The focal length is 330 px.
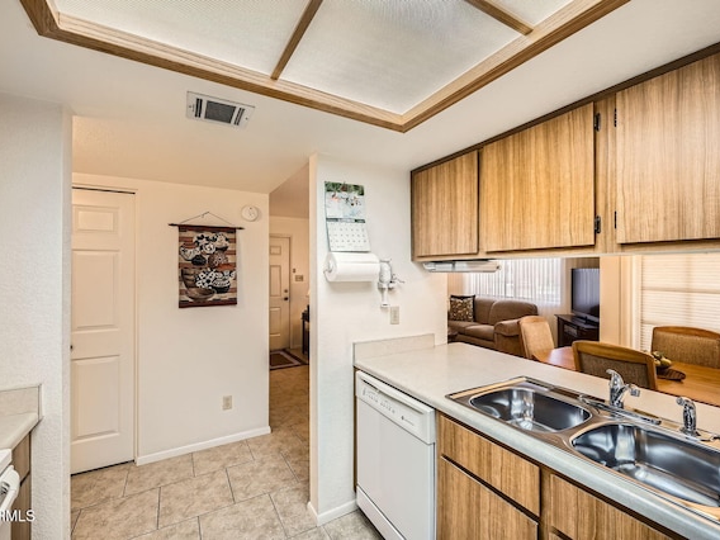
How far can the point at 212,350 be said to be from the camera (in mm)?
2713

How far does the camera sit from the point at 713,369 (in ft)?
7.63

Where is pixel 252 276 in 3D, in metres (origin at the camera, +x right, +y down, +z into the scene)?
(-0.94, 0.06, 2.88)

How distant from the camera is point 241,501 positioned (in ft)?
6.70

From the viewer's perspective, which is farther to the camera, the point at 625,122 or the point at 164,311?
the point at 164,311

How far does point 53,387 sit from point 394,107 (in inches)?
74.1

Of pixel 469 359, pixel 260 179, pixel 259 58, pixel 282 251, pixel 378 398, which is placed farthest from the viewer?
pixel 282 251

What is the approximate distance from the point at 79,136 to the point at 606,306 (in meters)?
4.78

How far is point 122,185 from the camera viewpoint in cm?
238

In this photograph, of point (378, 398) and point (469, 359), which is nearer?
point (378, 398)

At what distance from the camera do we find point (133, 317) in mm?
2468

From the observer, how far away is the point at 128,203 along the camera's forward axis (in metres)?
2.44

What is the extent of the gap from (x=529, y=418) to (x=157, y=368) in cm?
254

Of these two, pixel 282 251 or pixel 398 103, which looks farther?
pixel 282 251

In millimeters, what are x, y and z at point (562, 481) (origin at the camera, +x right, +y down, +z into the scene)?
(597, 624, 996)

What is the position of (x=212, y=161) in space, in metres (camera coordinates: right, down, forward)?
(-0.93, -0.68, 2.06)

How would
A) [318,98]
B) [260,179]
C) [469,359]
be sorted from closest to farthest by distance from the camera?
[318,98] → [469,359] → [260,179]

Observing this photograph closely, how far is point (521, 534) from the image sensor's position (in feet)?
3.60

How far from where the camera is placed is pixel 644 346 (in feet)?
11.4

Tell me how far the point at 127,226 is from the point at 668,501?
3097mm

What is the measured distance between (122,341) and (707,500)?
3158 mm

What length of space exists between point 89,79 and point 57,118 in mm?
296

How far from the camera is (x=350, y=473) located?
79.6 inches
